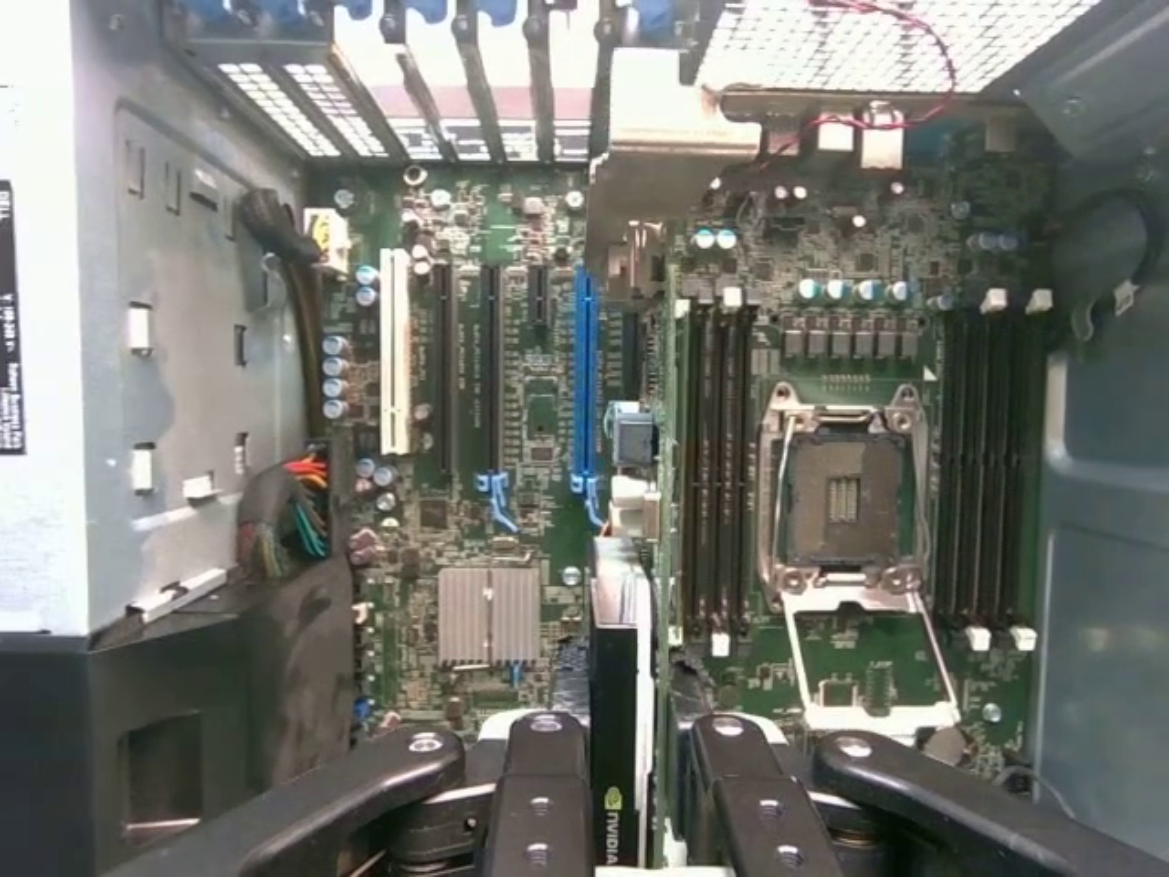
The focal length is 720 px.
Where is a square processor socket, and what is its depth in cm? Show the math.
Pixel: (842, 516)
Opposite edges: (841, 564), (847, 433)
Apparent size = √((847 - 841)² + (564 - 433)²) = 131 px
True size ≈ 5.9 cm
Distance from the camera = focal length · true size / apparent size = 720 · 5.9 / 131 = 32.4 cm
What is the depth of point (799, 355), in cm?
31.7
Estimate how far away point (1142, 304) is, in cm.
27.0
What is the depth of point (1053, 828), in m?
0.080
